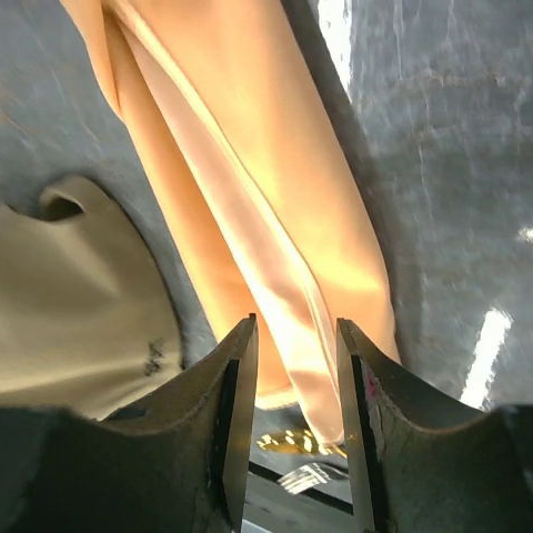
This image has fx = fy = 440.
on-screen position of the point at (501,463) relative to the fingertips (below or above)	below
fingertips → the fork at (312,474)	25.3 centimetres
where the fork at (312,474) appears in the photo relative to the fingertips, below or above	below
